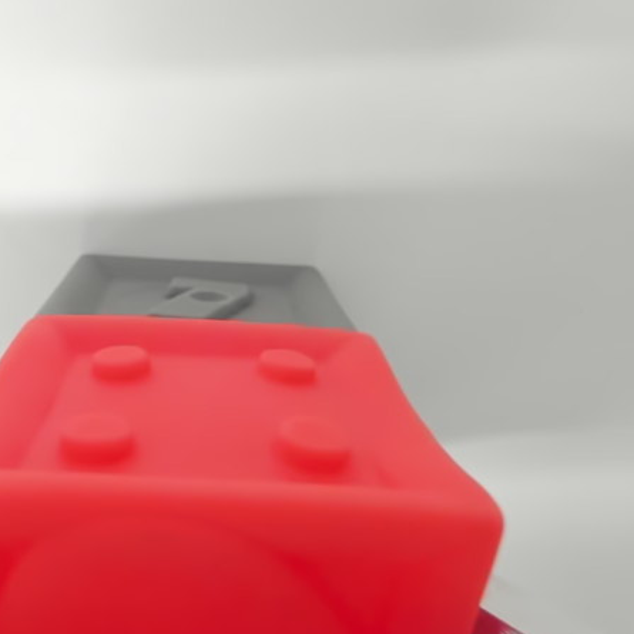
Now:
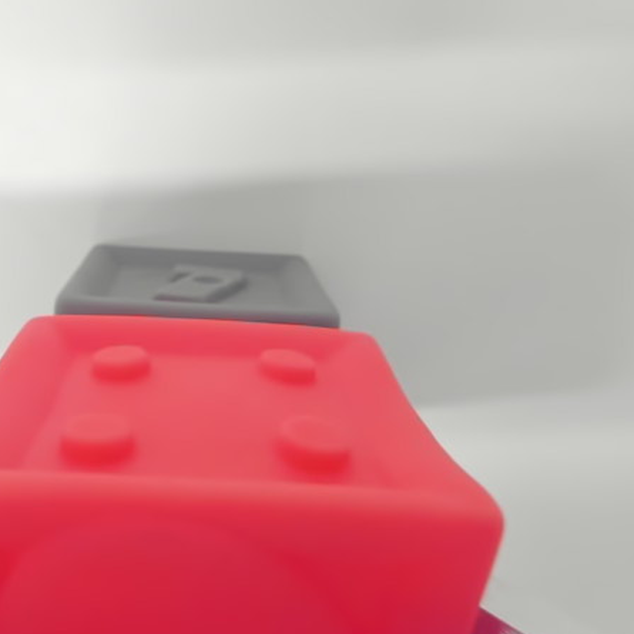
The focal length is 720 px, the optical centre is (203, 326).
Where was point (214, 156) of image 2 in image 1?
[212, 159]
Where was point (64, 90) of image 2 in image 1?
[44, 90]
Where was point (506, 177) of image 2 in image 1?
[538, 175]
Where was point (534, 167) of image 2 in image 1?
[569, 164]
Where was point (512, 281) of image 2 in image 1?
[545, 290]
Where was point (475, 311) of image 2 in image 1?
[504, 324]
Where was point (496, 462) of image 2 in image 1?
[530, 488]
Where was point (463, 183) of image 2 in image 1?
[490, 183]
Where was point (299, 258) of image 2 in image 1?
[311, 269]
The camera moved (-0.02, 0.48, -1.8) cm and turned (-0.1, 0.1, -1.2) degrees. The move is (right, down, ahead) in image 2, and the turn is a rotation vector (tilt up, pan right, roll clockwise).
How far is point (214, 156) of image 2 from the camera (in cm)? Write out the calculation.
Same point in image 1: (212, 159)
Lens distortion: small
Without the rotation = (212, 159) rotated by (0.1, -0.1, 1.2) degrees = (214, 158)
Shift in y = 158 - 156 = 2 px, too small to triangulate
Estimated depth ~ 18.1 cm
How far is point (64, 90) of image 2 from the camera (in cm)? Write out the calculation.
Same point in image 1: (44, 90)
Lens distortion: small
Without the rotation = (44, 90) rotated by (0.1, -0.1, 1.2) degrees = (48, 85)
Shift in x = 48 - 64 = -16 px
Pixels from centre = 48 - 203 = -155 px
Depth = (focal length * move right - pixels from centre * move ahead) / shift = (720 * (-0.02) - (-155) * (-1.8)) / (-16) = (-14.4 - 279) / (-16) = -293.4 / (-16) = 18.3 cm
